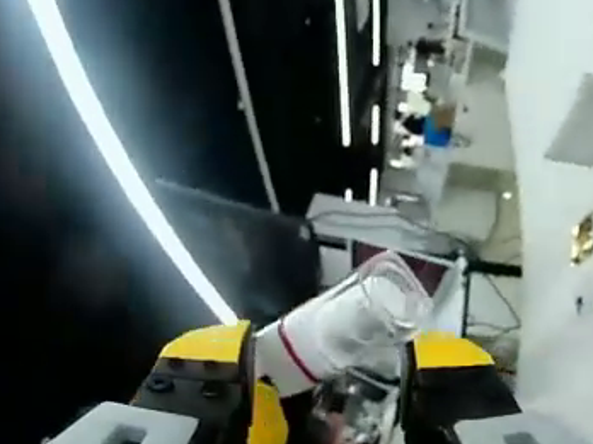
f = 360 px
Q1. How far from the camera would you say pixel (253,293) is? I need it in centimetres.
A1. That's 109.4 centimetres.

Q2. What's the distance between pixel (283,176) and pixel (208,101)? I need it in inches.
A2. About 75.3 inches.

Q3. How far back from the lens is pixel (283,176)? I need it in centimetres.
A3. Looks like 466.9 centimetres.

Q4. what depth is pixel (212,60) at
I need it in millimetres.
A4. I'd estimate 2743 millimetres.

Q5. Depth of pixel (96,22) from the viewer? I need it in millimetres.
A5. Approximately 1651 millimetres.

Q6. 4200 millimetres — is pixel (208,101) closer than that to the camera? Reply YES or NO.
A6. YES.

